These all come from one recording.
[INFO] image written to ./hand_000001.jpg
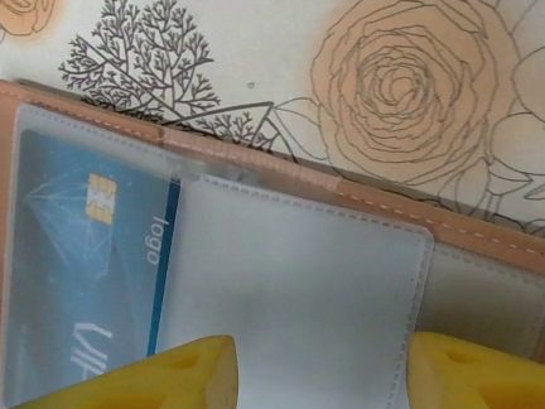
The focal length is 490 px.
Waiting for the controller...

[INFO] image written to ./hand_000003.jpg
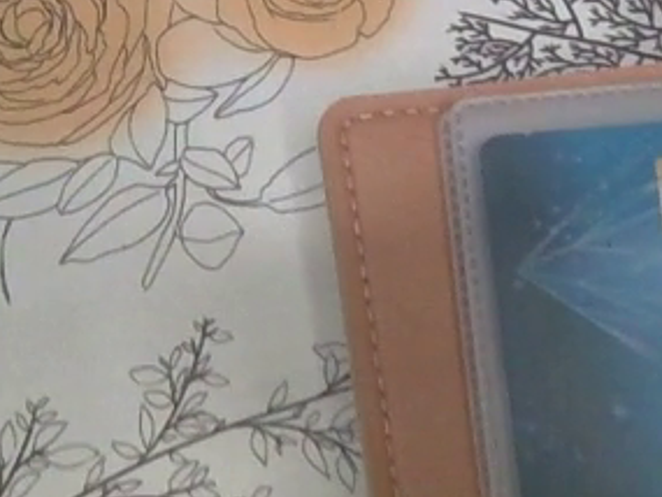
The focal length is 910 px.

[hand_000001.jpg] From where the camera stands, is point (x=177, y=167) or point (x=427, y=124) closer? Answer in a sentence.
Between point (x=177, y=167) and point (x=427, y=124), the one more in the foreground is point (x=427, y=124).
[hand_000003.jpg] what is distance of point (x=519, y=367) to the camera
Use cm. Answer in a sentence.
The distance between the lens and point (x=519, y=367) is 11.8 cm.
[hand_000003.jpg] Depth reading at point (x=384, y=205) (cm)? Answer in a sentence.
In camera coordinates, point (x=384, y=205) has a depth of 12.7 cm.
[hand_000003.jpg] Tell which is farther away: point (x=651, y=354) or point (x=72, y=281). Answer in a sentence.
Of the pair point (x=651, y=354) and point (x=72, y=281), the one farther out is point (x=72, y=281).
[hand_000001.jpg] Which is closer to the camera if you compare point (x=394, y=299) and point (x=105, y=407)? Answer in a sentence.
In the comparison between point (x=394, y=299) and point (x=105, y=407), the closer to the camera is point (x=105, y=407).
